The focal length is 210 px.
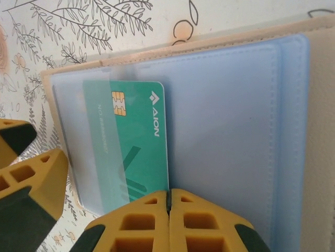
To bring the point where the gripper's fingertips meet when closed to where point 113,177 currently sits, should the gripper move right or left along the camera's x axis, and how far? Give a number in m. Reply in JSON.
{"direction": "left", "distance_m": 0.033}

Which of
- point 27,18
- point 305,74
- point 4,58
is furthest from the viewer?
point 4,58

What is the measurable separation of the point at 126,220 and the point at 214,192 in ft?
0.126

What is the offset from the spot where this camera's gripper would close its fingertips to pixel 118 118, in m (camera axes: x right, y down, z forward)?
(-0.026, -0.038, 0.011)

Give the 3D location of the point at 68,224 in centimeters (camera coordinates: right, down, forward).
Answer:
(-9.5, 9.4, 19.4)

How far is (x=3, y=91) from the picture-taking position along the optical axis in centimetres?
20.7

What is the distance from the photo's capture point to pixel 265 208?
0.077 meters

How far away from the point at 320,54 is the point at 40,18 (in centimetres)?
16.1

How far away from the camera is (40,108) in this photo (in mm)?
170

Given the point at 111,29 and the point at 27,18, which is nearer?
the point at 111,29

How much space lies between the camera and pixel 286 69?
0.062 meters

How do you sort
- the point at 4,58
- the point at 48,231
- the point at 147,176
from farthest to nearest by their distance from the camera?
the point at 4,58
the point at 48,231
the point at 147,176

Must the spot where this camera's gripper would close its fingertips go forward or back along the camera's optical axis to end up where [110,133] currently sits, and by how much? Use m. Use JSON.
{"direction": "forward", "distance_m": 0.019}

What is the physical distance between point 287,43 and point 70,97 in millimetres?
122

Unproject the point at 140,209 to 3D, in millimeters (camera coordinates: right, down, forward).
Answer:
(-10, 29, 73)

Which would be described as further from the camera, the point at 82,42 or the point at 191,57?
the point at 82,42

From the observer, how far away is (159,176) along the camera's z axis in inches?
3.80

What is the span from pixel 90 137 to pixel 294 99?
110 millimetres

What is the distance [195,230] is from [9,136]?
150 mm

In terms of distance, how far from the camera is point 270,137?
69 mm

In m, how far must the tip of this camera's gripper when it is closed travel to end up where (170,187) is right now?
0.008

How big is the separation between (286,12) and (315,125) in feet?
0.117

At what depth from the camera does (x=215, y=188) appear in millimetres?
86

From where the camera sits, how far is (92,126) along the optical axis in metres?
0.124

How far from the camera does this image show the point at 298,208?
7.2 cm

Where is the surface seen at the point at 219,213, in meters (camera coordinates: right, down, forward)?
(0.017, 0.030, 0.069)

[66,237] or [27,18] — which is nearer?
[27,18]
